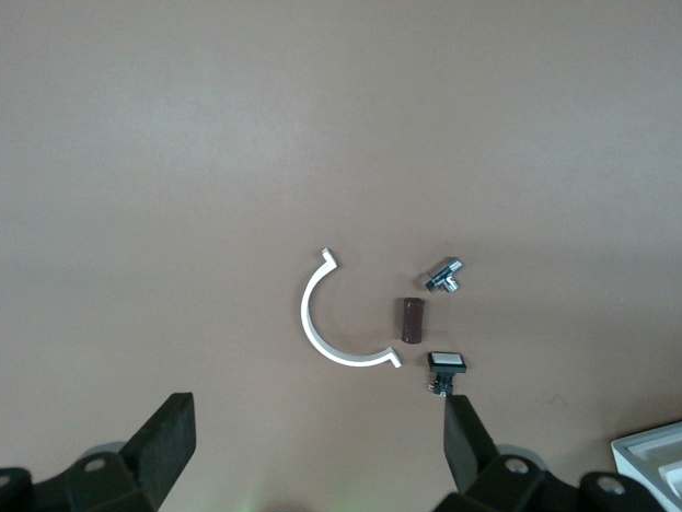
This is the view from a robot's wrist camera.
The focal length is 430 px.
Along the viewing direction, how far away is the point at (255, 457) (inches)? 26.3
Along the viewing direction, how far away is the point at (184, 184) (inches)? 23.5
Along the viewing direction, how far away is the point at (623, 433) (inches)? 25.1
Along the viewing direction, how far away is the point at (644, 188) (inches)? 22.6
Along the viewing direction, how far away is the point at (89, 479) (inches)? 4.2
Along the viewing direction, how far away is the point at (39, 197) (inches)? 23.9
